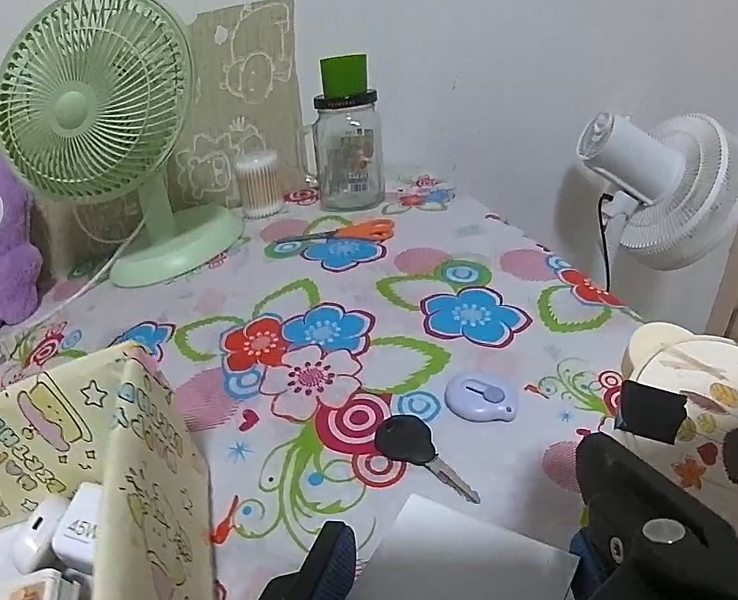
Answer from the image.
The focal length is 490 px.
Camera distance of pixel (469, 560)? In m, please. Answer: 0.094 m
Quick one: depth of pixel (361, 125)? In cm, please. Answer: 53.2 cm
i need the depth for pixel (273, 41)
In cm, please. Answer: 57.8 cm
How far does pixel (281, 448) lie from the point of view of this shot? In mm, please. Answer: 271 mm
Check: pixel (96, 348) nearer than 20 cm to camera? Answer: No
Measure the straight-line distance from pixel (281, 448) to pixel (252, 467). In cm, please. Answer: 2.1 cm
